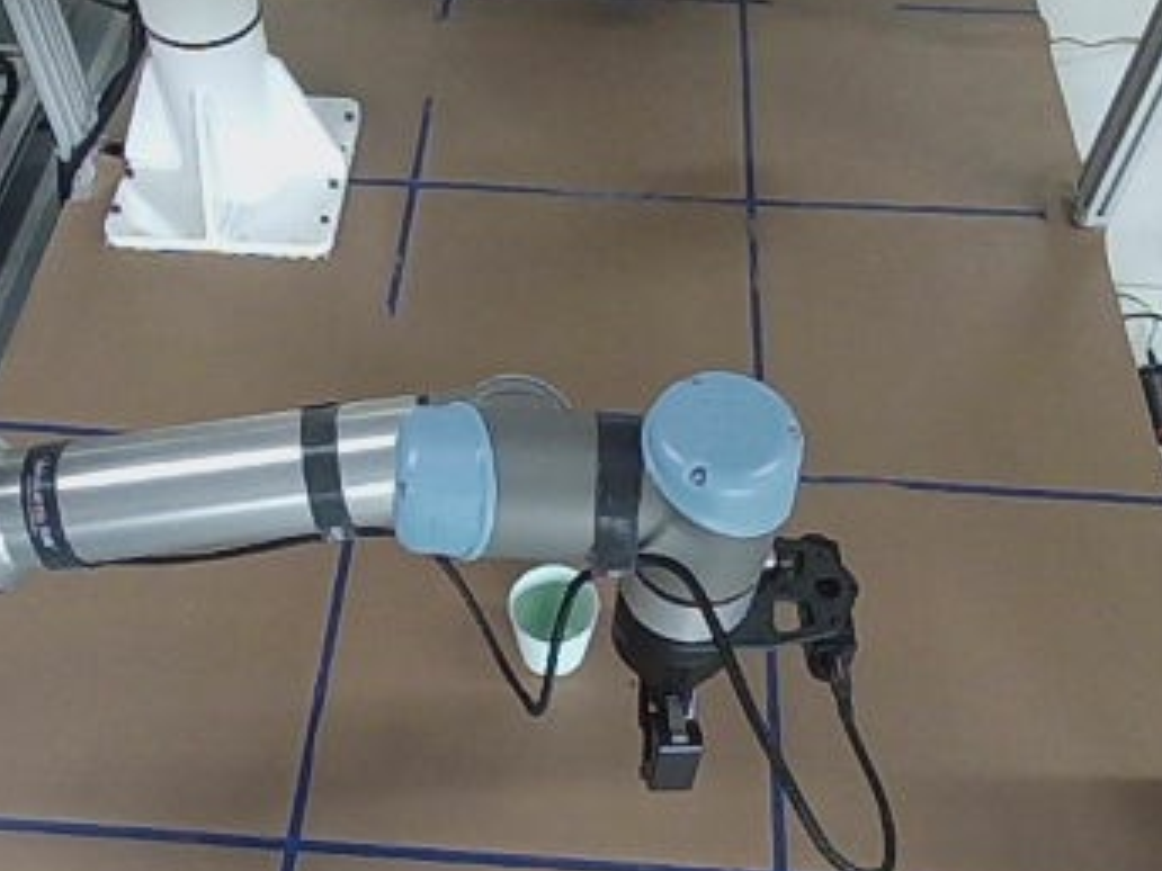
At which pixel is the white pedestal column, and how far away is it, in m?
(221, 146), 1.369 m
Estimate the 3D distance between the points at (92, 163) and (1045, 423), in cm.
109.7
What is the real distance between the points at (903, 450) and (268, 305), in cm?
69.1
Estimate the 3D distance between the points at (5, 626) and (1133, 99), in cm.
123.3
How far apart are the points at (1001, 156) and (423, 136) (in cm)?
70.1
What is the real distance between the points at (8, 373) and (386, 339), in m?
0.395
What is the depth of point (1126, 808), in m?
1.039
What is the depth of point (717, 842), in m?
1.024
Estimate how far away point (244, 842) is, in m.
1.021
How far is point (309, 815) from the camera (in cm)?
103.5
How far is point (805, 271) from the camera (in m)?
1.398
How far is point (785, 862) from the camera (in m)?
1.010
